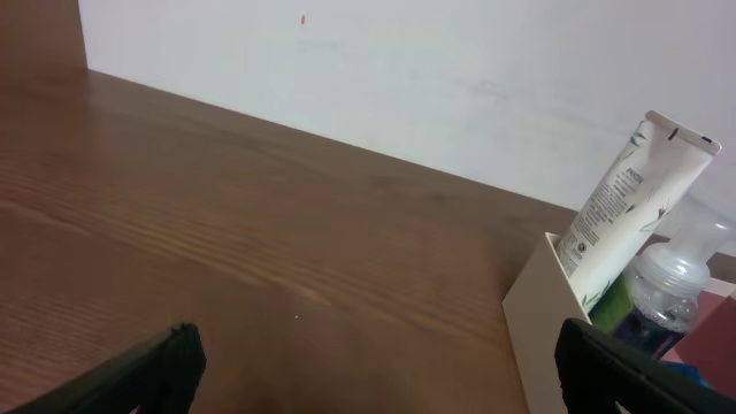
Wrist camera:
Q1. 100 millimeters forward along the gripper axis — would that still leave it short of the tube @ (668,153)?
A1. Yes.

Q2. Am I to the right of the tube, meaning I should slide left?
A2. No.

